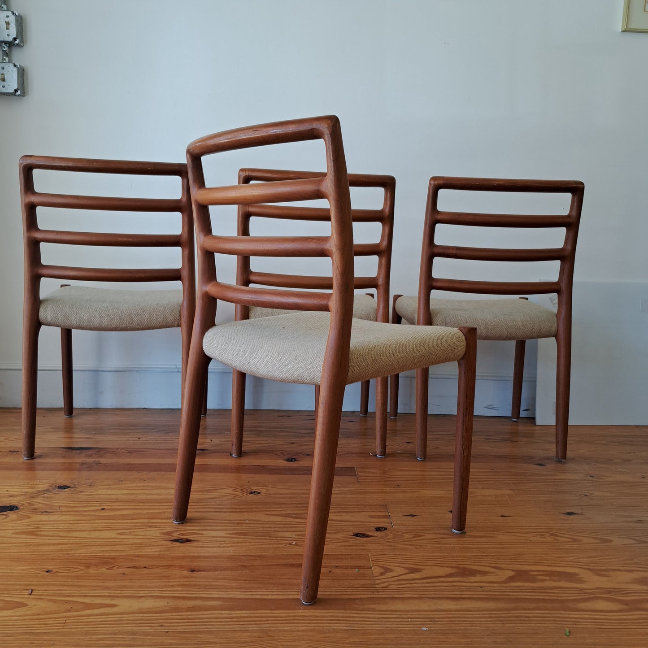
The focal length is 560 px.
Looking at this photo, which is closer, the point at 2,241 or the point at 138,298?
the point at 138,298

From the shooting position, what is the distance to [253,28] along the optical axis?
2.19 meters

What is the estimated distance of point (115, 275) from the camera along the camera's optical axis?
5.22 ft

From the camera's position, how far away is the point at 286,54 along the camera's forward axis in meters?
2.21

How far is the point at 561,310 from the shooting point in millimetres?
1742

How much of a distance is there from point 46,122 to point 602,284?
2.25 meters

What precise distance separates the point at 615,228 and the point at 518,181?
3.07 feet

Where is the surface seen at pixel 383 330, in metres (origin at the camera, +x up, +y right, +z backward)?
(-0.01, 0.12, -1.17)

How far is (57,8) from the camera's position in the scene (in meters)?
2.13

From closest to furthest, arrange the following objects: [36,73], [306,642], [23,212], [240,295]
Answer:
[306,642]
[240,295]
[23,212]
[36,73]

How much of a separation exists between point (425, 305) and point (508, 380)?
798mm

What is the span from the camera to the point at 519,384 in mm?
2178

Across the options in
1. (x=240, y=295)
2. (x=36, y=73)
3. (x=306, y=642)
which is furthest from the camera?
(x=36, y=73)

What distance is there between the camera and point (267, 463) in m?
1.66

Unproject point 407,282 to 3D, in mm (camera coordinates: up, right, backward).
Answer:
(170, 343, -2318)

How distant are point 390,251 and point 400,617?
3.64ft

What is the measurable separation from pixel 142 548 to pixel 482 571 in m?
0.68

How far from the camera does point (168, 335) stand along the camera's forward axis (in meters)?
2.27

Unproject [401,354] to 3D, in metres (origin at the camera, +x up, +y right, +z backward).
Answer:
(-0.06, 0.15, -1.06)

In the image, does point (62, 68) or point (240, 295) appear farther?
point (62, 68)

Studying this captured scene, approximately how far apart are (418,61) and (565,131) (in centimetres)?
65

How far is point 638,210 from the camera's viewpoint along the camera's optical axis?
7.54 feet
